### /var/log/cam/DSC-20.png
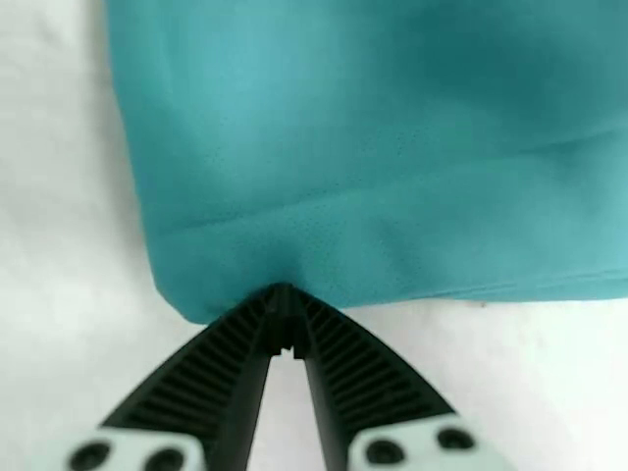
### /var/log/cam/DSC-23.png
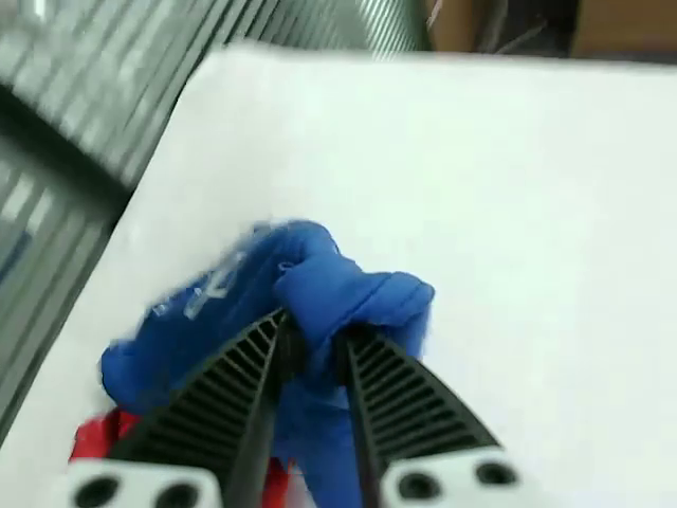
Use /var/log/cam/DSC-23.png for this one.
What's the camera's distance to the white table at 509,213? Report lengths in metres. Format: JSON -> {"answer_m": 0.356}
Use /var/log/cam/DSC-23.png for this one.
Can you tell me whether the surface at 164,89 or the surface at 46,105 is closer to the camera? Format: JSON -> {"answer": "surface at 46,105"}
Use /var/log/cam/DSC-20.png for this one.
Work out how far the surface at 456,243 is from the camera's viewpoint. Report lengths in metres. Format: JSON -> {"answer_m": 0.144}
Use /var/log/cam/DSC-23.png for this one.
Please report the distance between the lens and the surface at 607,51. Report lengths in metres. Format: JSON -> {"answer_m": 1.161}
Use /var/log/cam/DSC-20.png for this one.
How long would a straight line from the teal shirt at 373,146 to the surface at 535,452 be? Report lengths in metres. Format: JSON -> {"answer_m": 0.136}
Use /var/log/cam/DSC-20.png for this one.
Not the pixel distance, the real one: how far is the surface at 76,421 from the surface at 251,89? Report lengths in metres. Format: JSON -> {"answer_m": 0.129}
